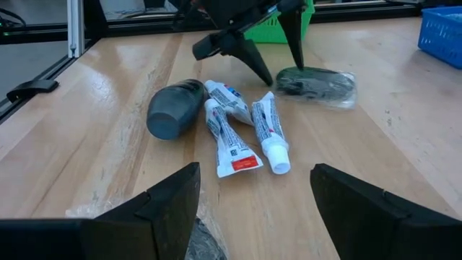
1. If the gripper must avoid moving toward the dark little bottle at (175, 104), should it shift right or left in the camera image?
right
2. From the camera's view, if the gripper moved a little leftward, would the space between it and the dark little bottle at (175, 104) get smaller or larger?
smaller
